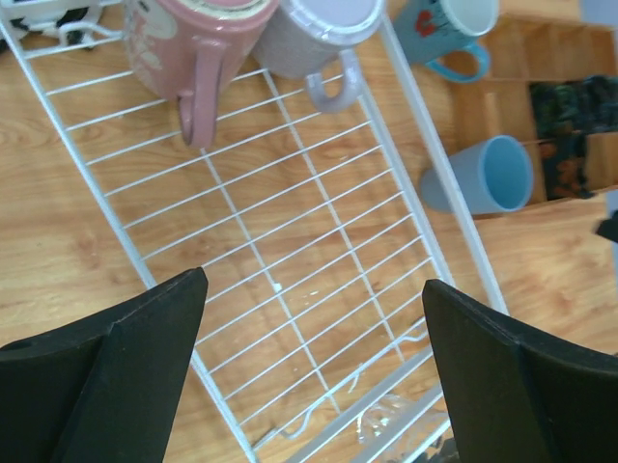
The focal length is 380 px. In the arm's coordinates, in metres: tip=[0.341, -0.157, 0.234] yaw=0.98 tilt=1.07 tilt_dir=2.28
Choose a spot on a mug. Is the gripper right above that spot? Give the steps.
Mug: at (187, 47)
Where the gripper would land: (209, 280)
Gap right in the image ≈ -0.047 m
Gap up in the image ≈ 0.132 m
Image right, in the arm's axes = (cos(yaw), sin(yaw)) = (cos(0.98), sin(0.98)) = (0.557, 0.830)
Image up, in the arm's axes = (-sin(yaw), cos(yaw)) = (-0.830, 0.557)
Move = gap right × image right + gap up × image up = -0.047 × (0.557, 0.830) + 0.132 × (-0.830, 0.557) = (-0.136, 0.035) m
New position = tip + move = (0.341, -0.157) + (-0.136, 0.035) = (0.205, -0.122) m
Distance to move = √((-0.136)² + 0.035²) = 0.140 m
Lined up (within 0.02 m)? 0.140 ≥ 0.02, so no
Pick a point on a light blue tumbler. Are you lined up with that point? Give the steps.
Light blue tumbler: at (494, 174)
Where the gripper would land: (209, 280)
Gap right in the image ≈ 0.295 m
Gap up in the image ≈ 0.127 m
Image right, in the arm's axes = (cos(yaw), sin(yaw)) = (cos(0.98), sin(0.98)) = (0.557, 0.830)
Image up, in the arm's axes = (-sin(yaw), cos(yaw)) = (-0.830, 0.557)
Move = gap right × image right + gap up × image up = 0.295 × (0.557, 0.830) + 0.127 × (-0.830, 0.557) = (0.059, 0.316) m
New position = tip + move = (0.341, -0.157) + (0.059, 0.316) = (0.400, 0.159) m
Distance to move = √(0.059² + 0.316²) = 0.321 m
Lined up (within 0.02 m)? 0.321 ≥ 0.02, so no
